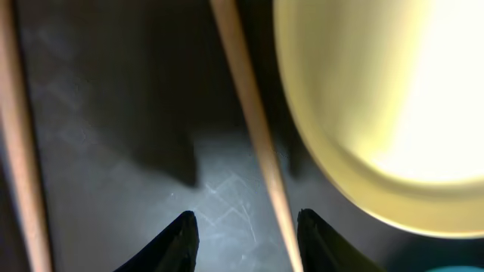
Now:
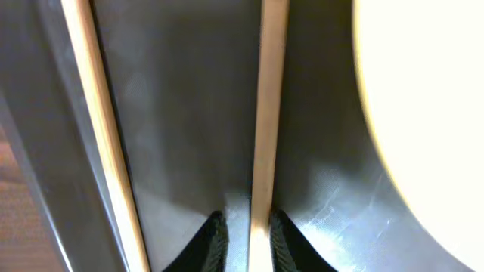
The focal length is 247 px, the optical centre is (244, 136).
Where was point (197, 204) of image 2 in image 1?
[105, 122]
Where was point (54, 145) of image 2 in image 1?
out of view
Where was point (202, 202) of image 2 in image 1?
[111, 120]
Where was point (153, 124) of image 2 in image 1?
[61, 20]
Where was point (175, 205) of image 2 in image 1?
[79, 121]
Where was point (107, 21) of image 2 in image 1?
out of view
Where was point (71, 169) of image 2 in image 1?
out of view
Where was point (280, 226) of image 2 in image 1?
on the gripper
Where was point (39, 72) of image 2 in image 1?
out of view
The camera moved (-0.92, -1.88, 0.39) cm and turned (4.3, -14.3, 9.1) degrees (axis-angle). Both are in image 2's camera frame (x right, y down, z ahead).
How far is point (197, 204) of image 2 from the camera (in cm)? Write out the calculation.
Same point in image 1: (105, 122)
Lens distortion: small
With the camera's turn undone = (105, 122) rotated by (-4.3, 14.3, -9.1) degrees = (178, 156)
Parallax in y = 156 − 204 = -48 px
Pixels from centre = 156 − 136 = 20 px
Depth = (focal length × move down − pixels from centre × move ahead) ÷ parallax = (247 × (-1.88) − 20 × 0.39) ÷ (-48) = (-464.36 − 7.8) ÷ (-48) = -472.16 ÷ (-48) = 9.8 cm
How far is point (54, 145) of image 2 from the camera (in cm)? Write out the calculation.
Same point in image 1: out of view, so can't triangulate
Estimated depth ≈ 9.8 cm
